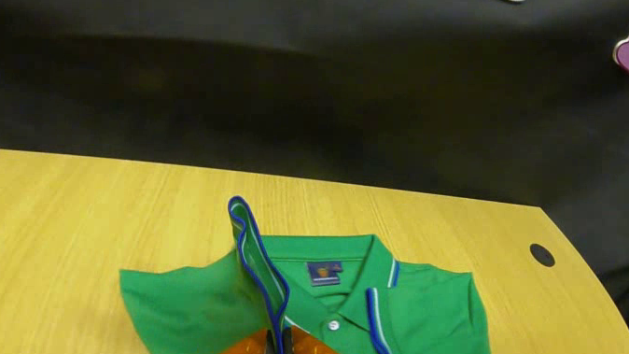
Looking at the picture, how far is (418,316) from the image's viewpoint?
0.600ft

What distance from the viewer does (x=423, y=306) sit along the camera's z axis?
190 mm

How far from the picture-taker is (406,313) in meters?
0.183

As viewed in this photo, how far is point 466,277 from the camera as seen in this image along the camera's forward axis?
0.252m

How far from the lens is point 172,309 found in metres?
0.147

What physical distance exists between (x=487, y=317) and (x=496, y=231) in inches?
7.52

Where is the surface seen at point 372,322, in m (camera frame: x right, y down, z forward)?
(0.041, 0.104, 0.168)

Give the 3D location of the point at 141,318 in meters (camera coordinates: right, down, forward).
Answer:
(-0.100, 0.094, 0.136)

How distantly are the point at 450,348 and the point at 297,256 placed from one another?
14.6 cm

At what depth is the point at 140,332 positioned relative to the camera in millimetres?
128

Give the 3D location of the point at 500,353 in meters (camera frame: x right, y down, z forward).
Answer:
(0.175, 0.169, 0.183)

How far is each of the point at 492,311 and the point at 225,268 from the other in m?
0.253

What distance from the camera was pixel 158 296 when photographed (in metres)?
0.151

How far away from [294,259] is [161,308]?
11.0 cm

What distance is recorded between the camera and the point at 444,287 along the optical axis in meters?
0.235

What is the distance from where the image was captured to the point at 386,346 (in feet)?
0.508
